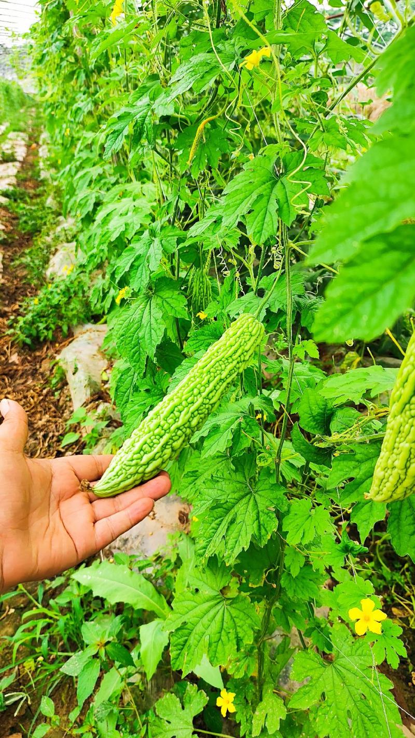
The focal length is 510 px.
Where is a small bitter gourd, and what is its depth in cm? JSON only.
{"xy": [182, 409], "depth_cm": 45.9}
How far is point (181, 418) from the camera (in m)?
0.460
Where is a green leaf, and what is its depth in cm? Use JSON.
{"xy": [209, 622], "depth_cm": 52.2}
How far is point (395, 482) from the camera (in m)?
0.317
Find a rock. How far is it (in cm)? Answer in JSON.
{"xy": [84, 363], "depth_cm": 130.5}
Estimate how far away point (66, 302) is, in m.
1.584
